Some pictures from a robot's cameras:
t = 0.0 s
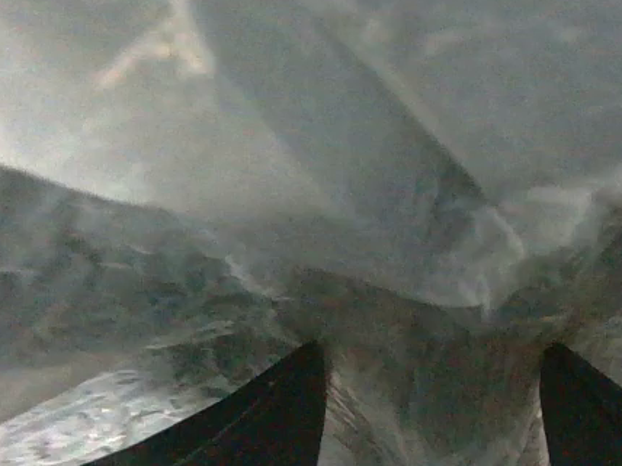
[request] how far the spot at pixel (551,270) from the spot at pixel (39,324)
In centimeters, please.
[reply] 11.1 centimetres
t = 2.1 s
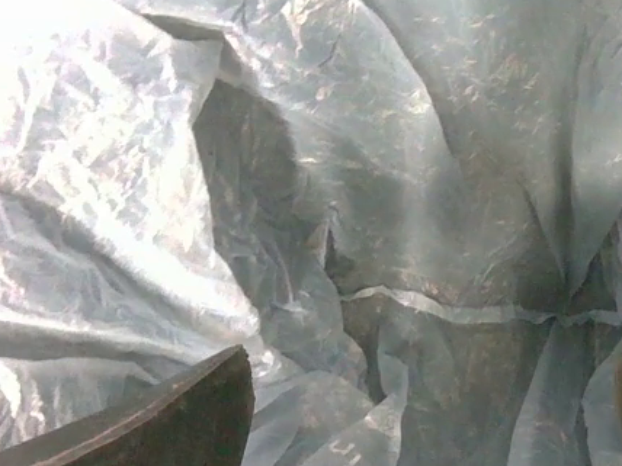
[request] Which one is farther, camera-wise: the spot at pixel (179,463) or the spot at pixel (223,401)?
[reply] The spot at pixel (223,401)
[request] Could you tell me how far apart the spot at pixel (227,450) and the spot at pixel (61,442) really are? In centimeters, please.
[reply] 4.5 centimetres
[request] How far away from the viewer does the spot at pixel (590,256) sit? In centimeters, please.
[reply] 22.1 centimetres
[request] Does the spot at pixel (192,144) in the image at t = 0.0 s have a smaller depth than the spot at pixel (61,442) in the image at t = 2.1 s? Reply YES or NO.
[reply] NO
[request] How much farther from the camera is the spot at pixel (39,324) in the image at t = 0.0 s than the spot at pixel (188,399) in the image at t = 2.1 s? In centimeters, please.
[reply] 3.3 centimetres
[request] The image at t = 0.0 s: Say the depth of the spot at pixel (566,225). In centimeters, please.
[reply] 11.9 centimetres
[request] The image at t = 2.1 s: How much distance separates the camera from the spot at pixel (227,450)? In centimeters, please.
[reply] 13.4 centimetres
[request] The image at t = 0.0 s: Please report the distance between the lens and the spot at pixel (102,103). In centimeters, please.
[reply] 13.5 centimetres
